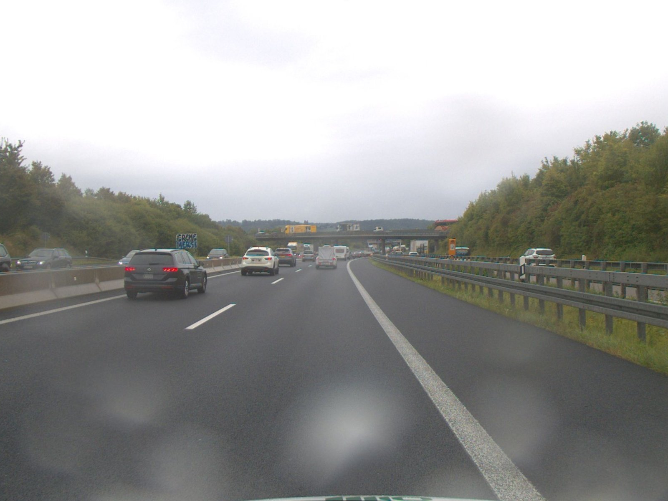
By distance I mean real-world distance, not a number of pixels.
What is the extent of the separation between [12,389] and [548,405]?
5.68 metres

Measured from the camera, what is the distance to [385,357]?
9.71m

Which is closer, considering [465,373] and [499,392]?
[499,392]

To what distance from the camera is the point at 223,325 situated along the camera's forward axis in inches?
544

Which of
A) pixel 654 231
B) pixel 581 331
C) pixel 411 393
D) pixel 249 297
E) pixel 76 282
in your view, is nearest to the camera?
pixel 411 393

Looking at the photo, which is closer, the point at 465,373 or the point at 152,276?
the point at 465,373

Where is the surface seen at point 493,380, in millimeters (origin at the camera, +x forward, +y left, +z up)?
(8031, -1904, -1479)

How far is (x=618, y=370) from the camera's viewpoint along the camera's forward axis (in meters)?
8.83

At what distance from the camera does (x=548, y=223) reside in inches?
2592

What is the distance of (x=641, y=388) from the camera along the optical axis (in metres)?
7.72

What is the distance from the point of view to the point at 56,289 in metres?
18.9

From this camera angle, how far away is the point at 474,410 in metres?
6.54

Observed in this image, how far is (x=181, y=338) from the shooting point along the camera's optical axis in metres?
11.6

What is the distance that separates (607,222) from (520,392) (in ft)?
166

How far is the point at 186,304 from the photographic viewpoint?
62.2 feet

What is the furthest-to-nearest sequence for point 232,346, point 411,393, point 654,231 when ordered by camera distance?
point 654,231 > point 232,346 > point 411,393

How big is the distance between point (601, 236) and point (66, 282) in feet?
157

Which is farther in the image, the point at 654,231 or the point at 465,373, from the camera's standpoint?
the point at 654,231

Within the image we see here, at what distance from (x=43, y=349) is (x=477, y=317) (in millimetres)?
9451

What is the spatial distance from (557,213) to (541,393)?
200ft

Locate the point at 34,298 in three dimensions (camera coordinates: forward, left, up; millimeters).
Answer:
(17345, 7658, -1159)

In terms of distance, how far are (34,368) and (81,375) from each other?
741 mm

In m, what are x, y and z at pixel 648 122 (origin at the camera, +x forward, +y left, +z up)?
(70.71, -33.22, 12.91)
